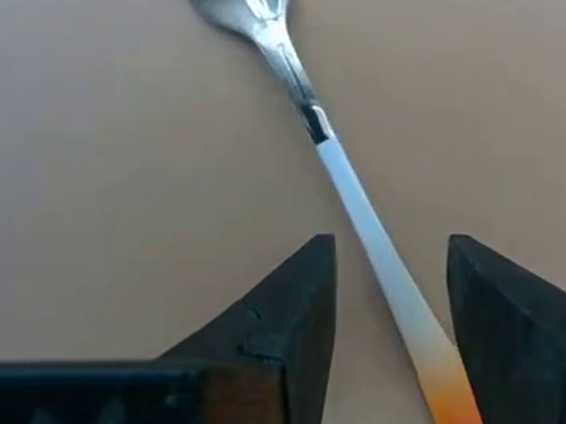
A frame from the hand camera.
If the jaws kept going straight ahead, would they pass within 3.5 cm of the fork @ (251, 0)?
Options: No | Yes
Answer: No
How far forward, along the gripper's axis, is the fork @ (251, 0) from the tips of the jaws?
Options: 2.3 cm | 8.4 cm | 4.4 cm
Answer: 4.4 cm
